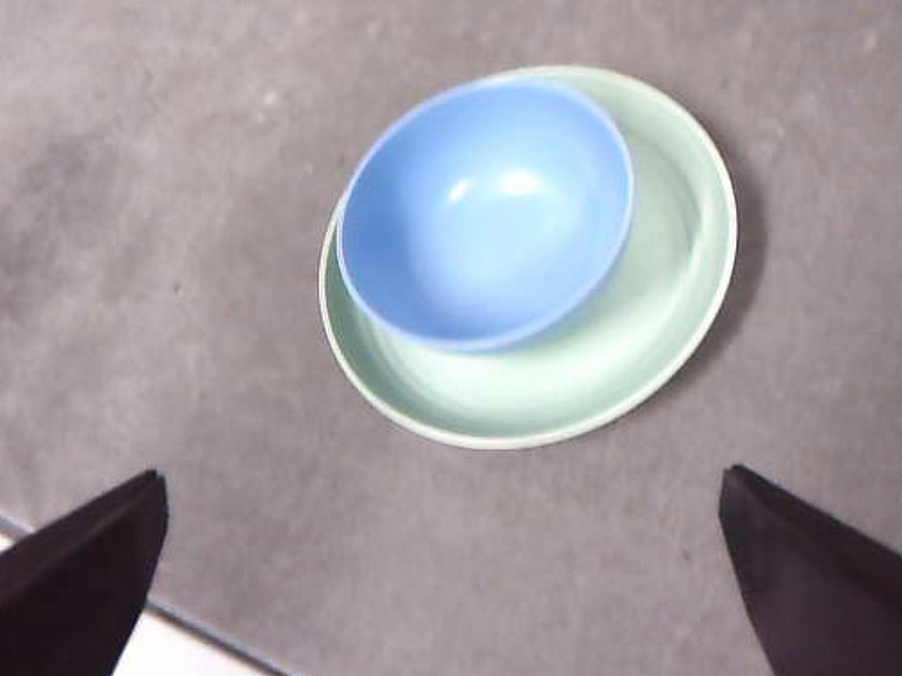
The sideways direction that takes the gripper away from the blue bowl at x=487, y=209 is left.
Looking at the image, the blue bowl at x=487, y=209 is positioned relative to the green plate at x=555, y=387 in this vertical direction: up.
To line up with the gripper, the green plate at x=555, y=387 should be shifted sideways, as seen in the image, to the left.
